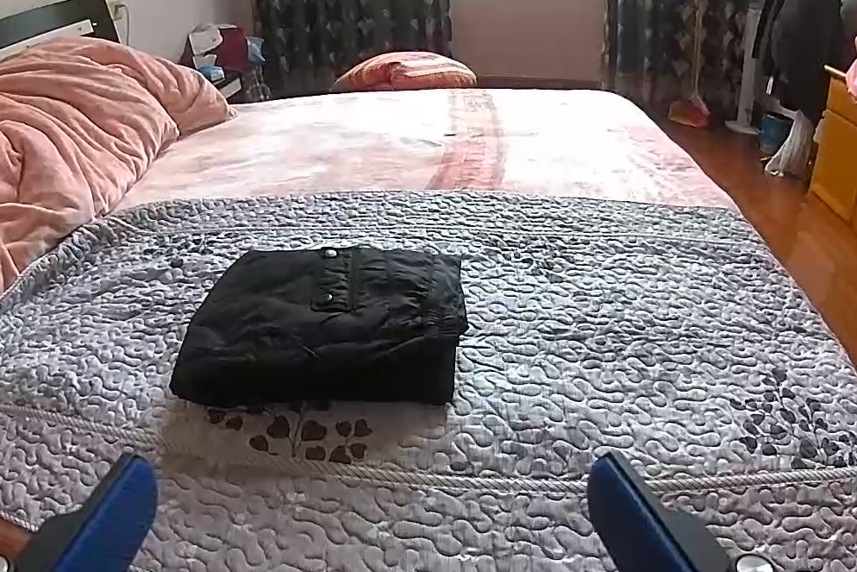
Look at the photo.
1. Depth-wise, which is further back, the black fabric at (338,321) or the peach blanket at (46,142)?
peach blanket
2. Sanity check: how long is the black fabric at (338,321) really, in millimeters? Leave out the unit.
330
3. The black fabric at (338,321) is how far from the orange cushion at (396,68), in millimeters? Leave out the unit.
1777
4. Give me the depth of the orange cushion at (396,68). Report lengths in millimeters. Leave out the unit.
2029
5. Find the distance between the grey quilted cover at (650,333) and the camera. Report lengths in millimeters. Leave out the unit.
621
